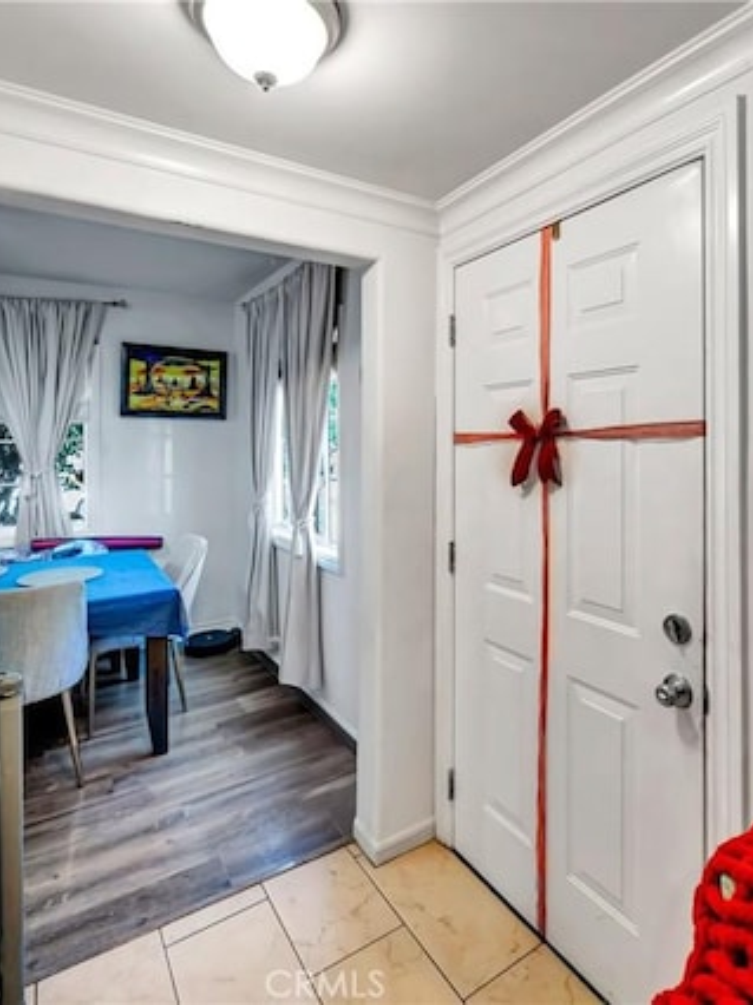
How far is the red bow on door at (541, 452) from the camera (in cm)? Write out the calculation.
Edge pixels: (554, 408), (554, 487)
True size ≈ 22.3 cm
Size in the image = 487 − 408 = 79 px
Focal length ≈ 580 px
Depth = focal length × true size ÷ size in the image = 580 × 22.3 ÷ 79 = 163.7 cm
